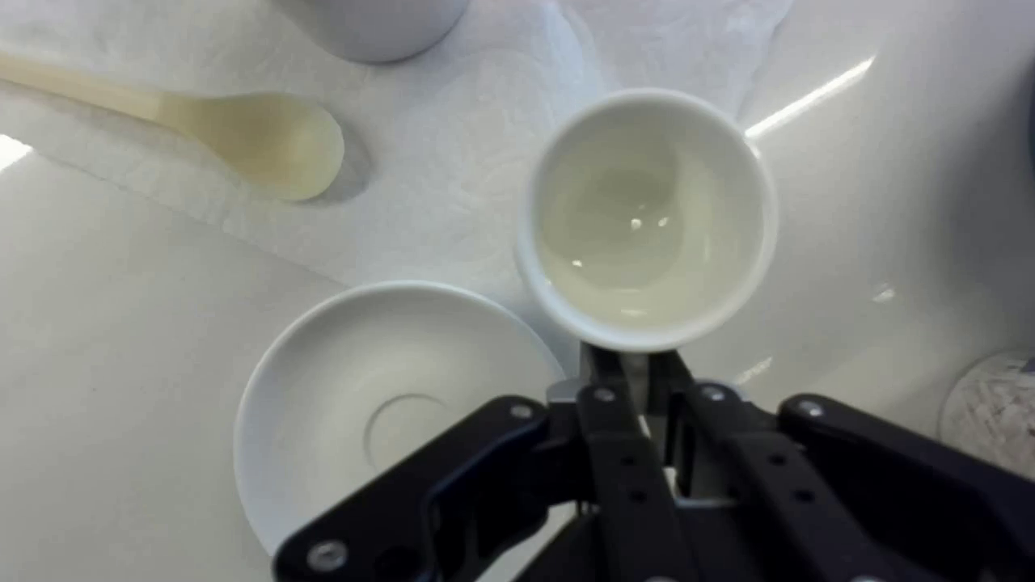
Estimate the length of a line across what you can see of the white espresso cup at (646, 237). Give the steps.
Real size ≈ 6.5 cm
Edge pixels: (616, 349), (685, 94)
Apparent size = sqrt((685 - 616)^2 + (349 - 94)^2) = 264 px
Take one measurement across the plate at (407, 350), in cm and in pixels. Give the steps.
Real size ≈ 10.8 cm
Edge pixels: (234, 464), (504, 310)
Apparent size = sqrt((504 - 234)^2 + (464 - 310)^2) = 311 px
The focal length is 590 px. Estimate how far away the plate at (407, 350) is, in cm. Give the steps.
Depth = focal length * real size / apparent size = 590 * 10.8 / 311 = 20.5 cm
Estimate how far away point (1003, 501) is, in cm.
9.4
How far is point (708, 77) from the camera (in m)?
0.216
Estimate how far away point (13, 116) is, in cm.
21.8
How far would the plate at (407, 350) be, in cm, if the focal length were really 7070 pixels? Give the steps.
Depth = focal length * real size / apparent size = 7070 * 10.8 / 311 = 245.5 cm
